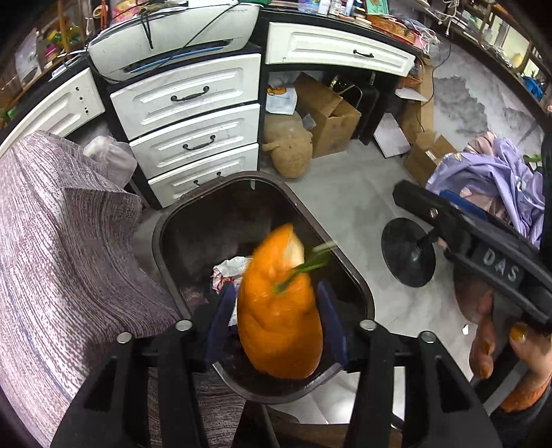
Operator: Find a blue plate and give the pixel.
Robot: I don't see the blue plate anywhere in the frame.
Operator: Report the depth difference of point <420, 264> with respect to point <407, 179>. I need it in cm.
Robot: -27.9 cm.
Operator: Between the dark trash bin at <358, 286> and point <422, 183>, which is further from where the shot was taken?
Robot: Point <422, 183>.
